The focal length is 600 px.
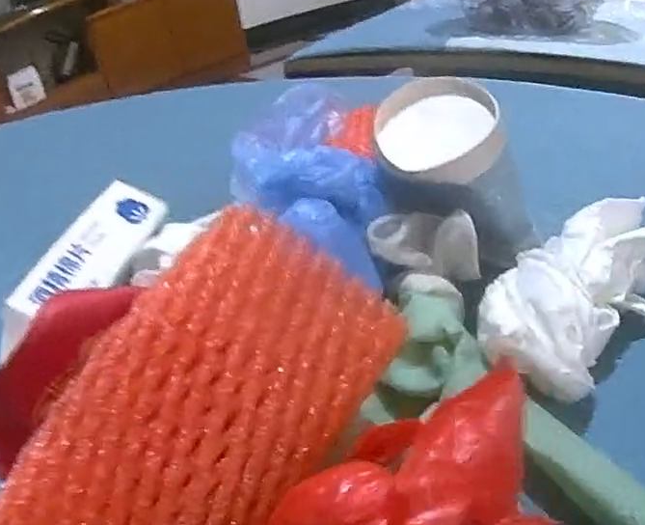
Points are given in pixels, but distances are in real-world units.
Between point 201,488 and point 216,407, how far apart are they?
20 millimetres

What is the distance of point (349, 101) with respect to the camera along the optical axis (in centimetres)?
50.8

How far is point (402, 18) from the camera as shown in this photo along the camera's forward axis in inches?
33.73

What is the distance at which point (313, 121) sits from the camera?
264 mm

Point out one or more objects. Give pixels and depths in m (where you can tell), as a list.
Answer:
- knotted red plastic bag (415, 520): 0.103 m
- white crumpled bag (574, 298): 0.174 m
- orange foam net (193, 443)
- green glove (578, 462): 0.147 m

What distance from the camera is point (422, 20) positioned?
32.23 inches

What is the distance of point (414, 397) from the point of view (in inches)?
7.22

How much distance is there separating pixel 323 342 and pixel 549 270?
0.273 feet

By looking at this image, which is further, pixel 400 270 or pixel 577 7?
pixel 577 7

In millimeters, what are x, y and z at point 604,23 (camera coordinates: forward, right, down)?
(714, 370, -353)

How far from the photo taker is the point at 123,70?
9.086ft

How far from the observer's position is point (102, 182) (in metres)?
0.479

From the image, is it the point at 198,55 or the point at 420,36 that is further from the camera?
the point at 198,55

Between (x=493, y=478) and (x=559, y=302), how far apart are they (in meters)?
0.081

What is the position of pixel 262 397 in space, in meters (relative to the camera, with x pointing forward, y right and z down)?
(0.145, -0.015, 0.033)

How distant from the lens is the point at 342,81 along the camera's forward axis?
0.571 metres

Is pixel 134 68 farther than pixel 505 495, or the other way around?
pixel 134 68
